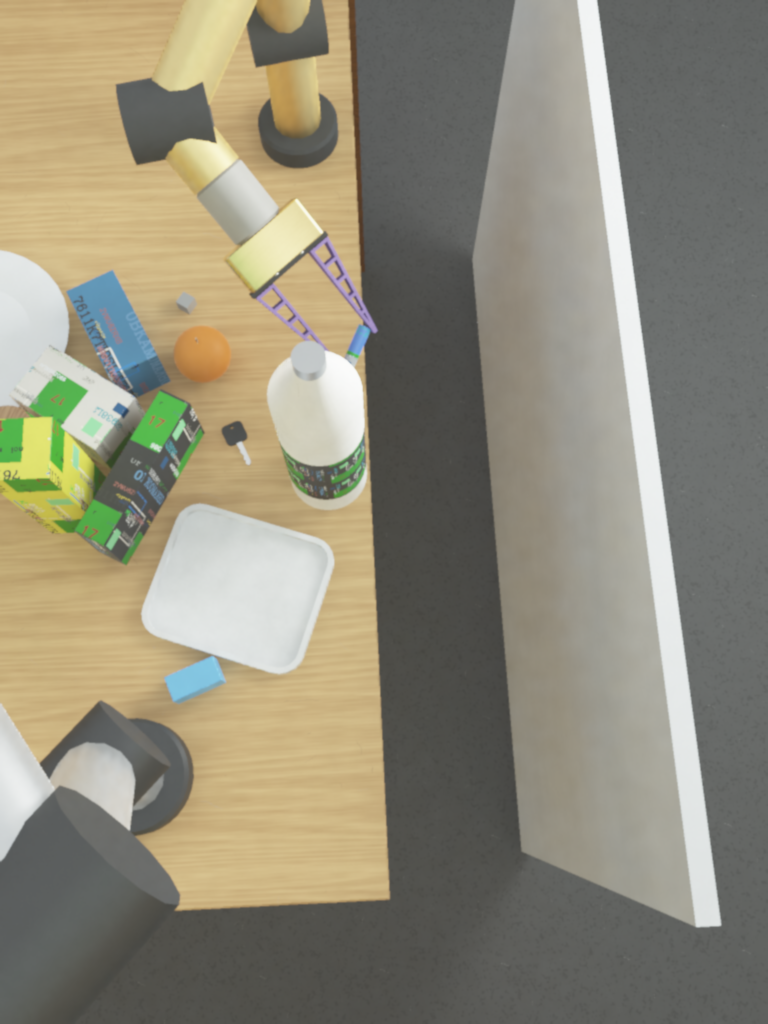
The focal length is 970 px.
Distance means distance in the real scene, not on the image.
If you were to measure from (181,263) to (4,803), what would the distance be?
83.5 cm

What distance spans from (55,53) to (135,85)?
0.456m

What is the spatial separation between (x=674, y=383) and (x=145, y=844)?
146.3 centimetres

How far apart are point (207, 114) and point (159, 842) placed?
0.730 metres

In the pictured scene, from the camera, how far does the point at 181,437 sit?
41.92 inches

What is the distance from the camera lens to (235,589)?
3.525 ft

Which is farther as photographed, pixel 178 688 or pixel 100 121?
pixel 100 121

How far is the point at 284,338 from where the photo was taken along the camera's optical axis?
1.163m

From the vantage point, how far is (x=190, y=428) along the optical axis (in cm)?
107.8

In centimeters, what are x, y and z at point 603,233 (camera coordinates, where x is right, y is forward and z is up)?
(22.0, 96.7, 27.9)

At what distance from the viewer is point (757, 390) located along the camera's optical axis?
2.015 m

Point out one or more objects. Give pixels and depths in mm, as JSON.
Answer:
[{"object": "bottle", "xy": [320, 425], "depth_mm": 870}]

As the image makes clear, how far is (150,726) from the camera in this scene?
3.287 feet

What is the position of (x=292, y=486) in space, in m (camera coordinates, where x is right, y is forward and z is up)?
(-0.105, 1.111, 0.029)

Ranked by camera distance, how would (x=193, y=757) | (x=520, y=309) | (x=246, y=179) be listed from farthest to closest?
(x=520, y=309) → (x=193, y=757) → (x=246, y=179)

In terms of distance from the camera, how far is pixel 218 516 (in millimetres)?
1098

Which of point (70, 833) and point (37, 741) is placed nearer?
point (70, 833)

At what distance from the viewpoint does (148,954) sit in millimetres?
1714
